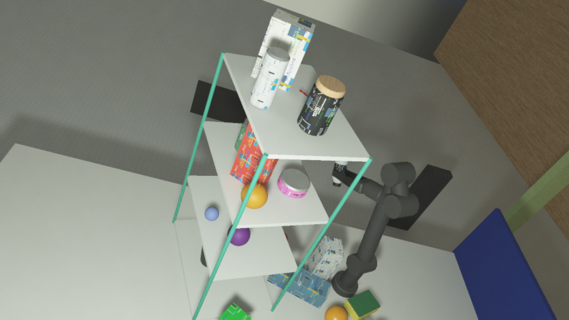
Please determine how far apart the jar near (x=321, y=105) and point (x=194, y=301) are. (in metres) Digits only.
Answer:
0.77
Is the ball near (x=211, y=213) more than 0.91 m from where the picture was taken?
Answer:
yep
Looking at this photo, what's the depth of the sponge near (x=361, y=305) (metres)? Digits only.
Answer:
1.49
